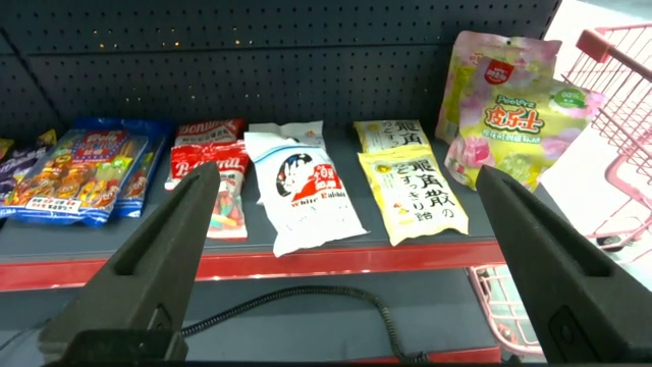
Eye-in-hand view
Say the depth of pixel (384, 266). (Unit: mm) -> 459 millimeters.
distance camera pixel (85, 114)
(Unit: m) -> 0.580 meters.
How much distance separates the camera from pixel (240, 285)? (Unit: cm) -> 80.3 centimeters.
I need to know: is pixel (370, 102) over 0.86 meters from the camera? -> No.
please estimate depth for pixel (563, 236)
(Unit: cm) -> 8.9 centimeters.
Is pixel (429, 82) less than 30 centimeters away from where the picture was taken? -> No.
